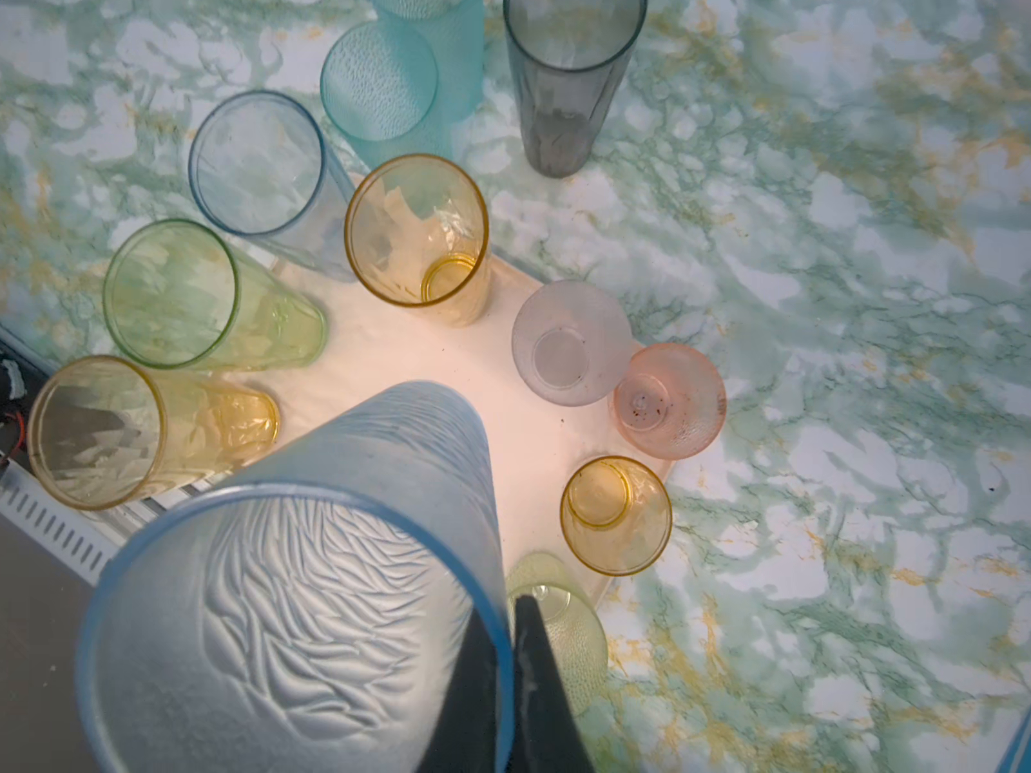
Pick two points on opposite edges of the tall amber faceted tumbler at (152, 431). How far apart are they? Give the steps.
Actual size ≈ 7.4 cm
Opposite edges: (133, 364), (170, 489)
Size in pixels = √((170 − 133)² + (489 − 364)²) = 130 px
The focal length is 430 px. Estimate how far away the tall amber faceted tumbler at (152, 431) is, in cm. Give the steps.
Distance from the camera = focal length × actual size / size in pixels = 430 × 7.4 / 130 = 24.5 cm
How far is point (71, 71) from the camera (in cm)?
42.5
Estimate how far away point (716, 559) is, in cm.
35.6
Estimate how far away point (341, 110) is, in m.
0.283
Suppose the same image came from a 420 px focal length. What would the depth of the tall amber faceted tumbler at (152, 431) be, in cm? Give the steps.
Distance from the camera = focal length × actual size / size in pixels = 420 × 7.4 / 130 = 23.9 cm
